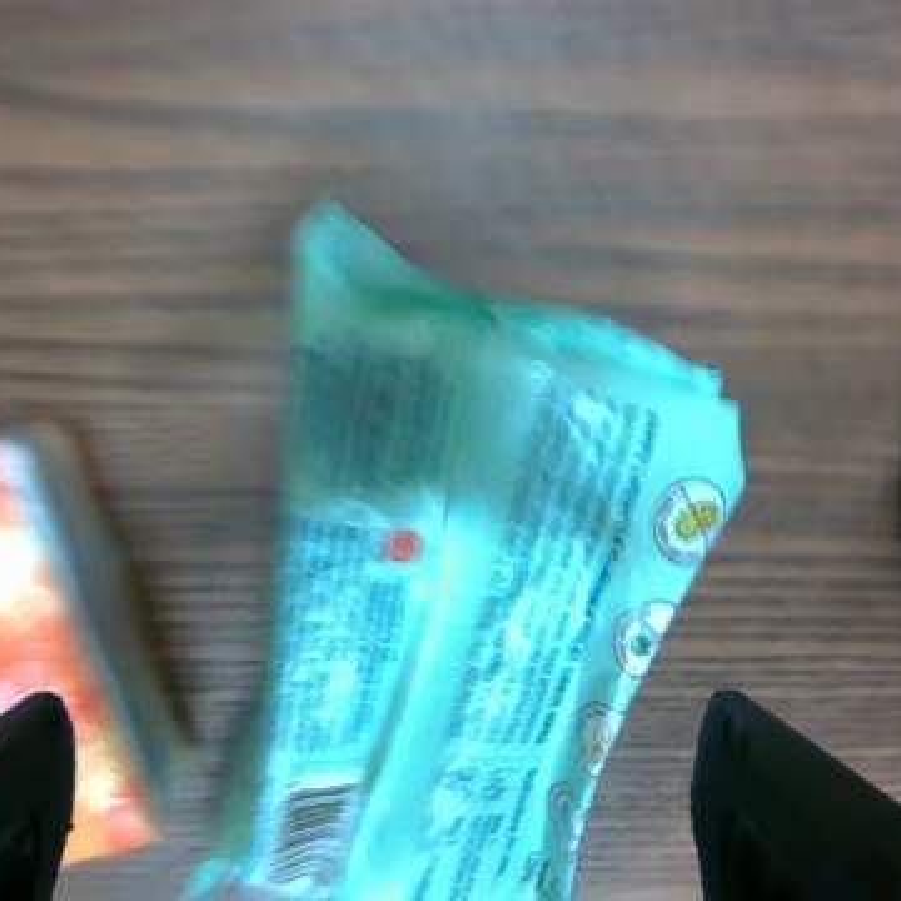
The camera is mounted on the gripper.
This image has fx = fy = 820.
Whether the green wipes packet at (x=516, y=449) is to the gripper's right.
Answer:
Yes
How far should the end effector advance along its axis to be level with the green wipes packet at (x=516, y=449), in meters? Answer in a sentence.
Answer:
Counting only the direction the gripper points, the green wipes packet at (x=516, y=449) is ahead of the jaw tips by 0.039 m.
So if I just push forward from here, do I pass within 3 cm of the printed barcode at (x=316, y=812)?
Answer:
No
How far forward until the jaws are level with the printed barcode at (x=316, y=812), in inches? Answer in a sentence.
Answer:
Moving straight along its axis, the tool tip reaches the level of the printed barcode at (x=316, y=812) after 1.1 in.
